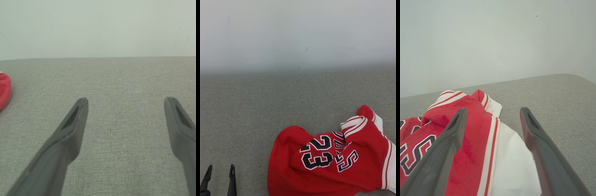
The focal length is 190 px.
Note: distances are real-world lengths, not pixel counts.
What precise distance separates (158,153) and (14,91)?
0.268 m

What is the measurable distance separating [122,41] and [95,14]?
117 millimetres

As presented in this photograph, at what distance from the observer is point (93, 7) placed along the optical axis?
57.4cm

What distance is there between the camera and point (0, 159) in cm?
23.0

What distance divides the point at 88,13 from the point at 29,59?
228mm

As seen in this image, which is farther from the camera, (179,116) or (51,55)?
(51,55)

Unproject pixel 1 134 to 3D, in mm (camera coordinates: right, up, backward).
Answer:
(-124, -47, -262)

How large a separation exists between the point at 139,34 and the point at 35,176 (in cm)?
60.3

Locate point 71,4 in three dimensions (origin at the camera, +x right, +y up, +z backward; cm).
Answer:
(-7.6, 28.0, -57.5)

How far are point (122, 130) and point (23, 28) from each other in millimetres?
536

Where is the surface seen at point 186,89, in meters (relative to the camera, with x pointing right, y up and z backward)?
(0.149, 0.014, -0.300)

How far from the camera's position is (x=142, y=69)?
379 mm

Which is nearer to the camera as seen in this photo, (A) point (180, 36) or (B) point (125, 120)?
(B) point (125, 120)

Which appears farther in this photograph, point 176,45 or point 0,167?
point 176,45

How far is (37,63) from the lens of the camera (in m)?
0.467

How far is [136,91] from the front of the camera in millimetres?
308

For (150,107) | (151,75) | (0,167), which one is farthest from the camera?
(151,75)

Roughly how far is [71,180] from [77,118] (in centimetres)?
12.9

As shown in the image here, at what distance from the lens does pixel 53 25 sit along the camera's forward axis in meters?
0.613

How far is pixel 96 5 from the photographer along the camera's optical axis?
1.870ft

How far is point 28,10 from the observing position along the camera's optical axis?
1.955 ft

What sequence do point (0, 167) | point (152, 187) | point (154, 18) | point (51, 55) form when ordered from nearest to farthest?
1. point (152, 187)
2. point (0, 167)
3. point (154, 18)
4. point (51, 55)

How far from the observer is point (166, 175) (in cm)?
18.7
